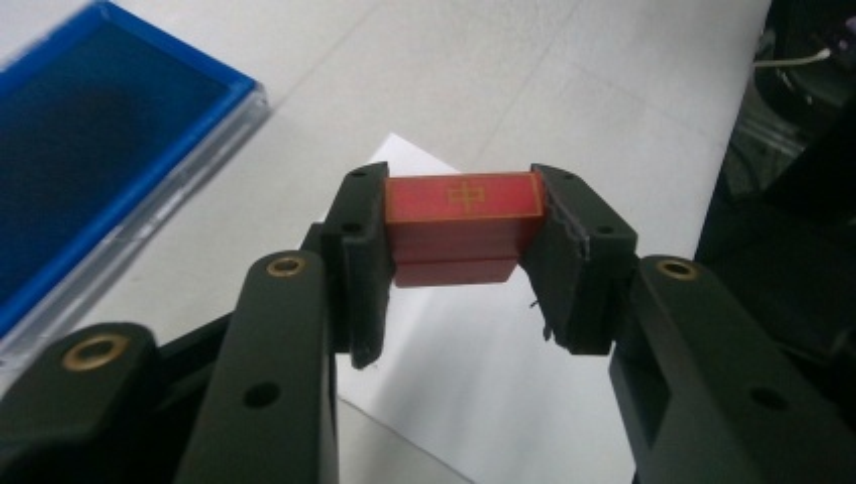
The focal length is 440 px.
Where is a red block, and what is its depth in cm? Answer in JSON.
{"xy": [465, 218], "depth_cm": 8.0}
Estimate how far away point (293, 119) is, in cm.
20.0
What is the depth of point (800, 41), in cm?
63.7
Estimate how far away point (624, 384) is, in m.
0.078
